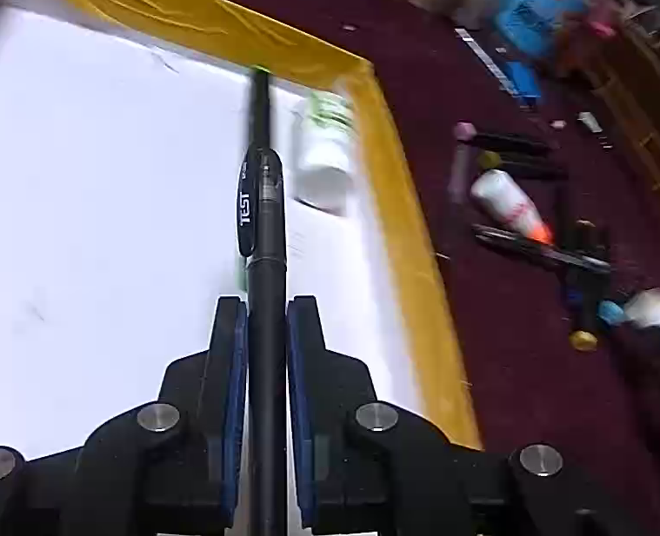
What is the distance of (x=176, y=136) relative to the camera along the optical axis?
245mm

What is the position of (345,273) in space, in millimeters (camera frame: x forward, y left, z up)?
(261, -8, -3)

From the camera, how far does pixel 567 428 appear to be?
11.67 inches

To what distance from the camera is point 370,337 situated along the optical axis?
0.25 m

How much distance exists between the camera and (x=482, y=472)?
0.251 ft

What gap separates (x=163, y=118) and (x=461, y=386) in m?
0.18

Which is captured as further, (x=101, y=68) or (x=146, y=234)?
(x=101, y=68)

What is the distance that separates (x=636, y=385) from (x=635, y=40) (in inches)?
45.82

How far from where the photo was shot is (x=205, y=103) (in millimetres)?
270

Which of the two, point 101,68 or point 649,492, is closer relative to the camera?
point 101,68

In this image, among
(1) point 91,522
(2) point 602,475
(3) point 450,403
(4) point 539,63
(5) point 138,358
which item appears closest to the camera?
(1) point 91,522

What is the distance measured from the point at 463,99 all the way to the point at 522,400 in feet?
0.94

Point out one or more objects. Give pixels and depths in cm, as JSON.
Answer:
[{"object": "green label", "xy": [326, 148], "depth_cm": 25.7}, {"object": "long black pen", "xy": [265, 231], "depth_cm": 14.7}]

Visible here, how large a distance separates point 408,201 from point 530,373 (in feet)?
0.45

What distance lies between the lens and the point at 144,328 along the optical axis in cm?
18.8

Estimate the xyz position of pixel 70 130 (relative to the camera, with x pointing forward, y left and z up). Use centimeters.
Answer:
(21.2, 11.5, 5.8)

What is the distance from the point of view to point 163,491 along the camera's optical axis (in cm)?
6.9

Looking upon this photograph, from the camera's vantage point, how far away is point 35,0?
0.746ft
